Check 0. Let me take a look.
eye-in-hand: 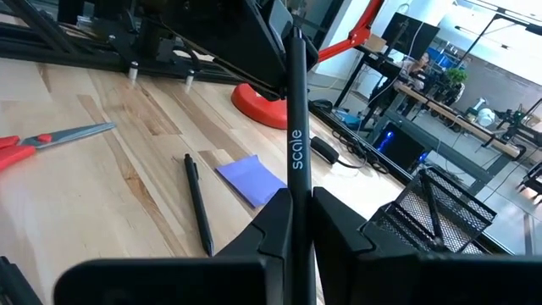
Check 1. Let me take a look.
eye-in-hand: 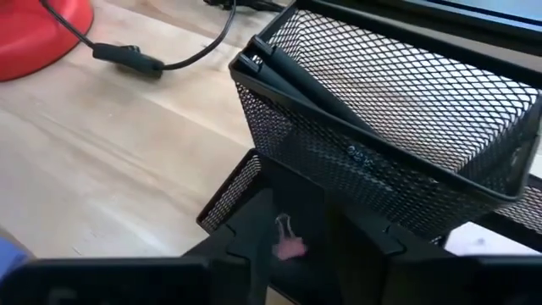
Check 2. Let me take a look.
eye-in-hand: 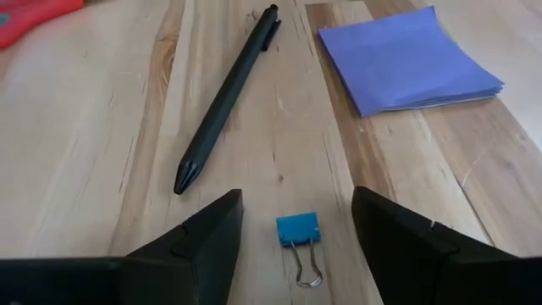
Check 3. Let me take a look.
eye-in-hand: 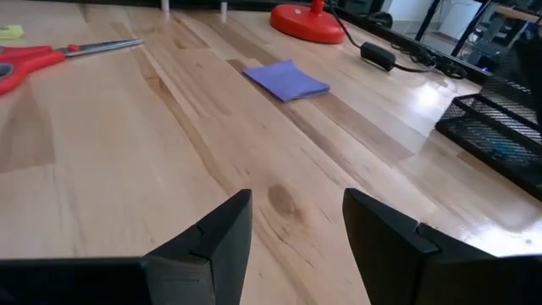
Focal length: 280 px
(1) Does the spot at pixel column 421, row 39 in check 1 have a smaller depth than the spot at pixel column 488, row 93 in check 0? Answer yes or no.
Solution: yes
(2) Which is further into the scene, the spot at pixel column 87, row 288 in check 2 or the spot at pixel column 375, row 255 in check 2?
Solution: the spot at pixel column 375, row 255 in check 2
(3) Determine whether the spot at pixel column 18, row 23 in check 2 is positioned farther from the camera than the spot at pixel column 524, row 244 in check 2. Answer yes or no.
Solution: yes
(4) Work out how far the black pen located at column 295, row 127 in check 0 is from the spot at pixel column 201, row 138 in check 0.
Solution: about 0.30 m
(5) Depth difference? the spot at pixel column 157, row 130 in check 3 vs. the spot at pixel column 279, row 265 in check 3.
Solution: about 0.06 m
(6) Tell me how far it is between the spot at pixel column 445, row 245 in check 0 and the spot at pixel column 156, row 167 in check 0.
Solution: about 0.39 m
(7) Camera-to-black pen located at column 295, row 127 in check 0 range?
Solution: about 0.12 m
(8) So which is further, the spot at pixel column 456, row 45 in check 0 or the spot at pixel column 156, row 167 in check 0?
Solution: the spot at pixel column 456, row 45 in check 0
